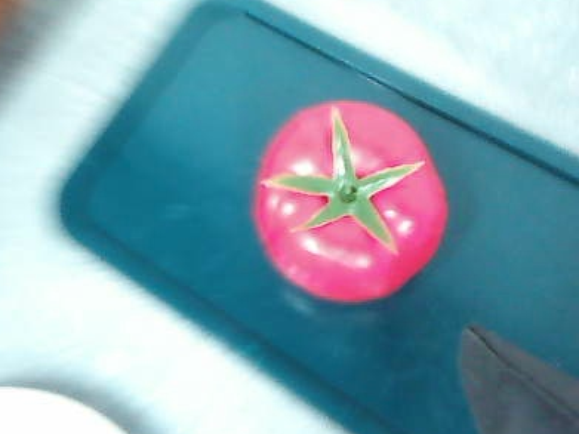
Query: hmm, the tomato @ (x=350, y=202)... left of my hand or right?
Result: right
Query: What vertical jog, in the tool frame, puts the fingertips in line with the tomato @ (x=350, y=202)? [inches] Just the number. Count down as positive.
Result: 0.9
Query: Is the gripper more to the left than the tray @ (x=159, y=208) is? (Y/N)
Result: N
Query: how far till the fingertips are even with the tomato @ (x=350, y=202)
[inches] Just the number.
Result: 5.0
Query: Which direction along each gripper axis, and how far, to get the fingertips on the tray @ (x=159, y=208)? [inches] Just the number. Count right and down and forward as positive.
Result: -1.1, 2.2, 7.9
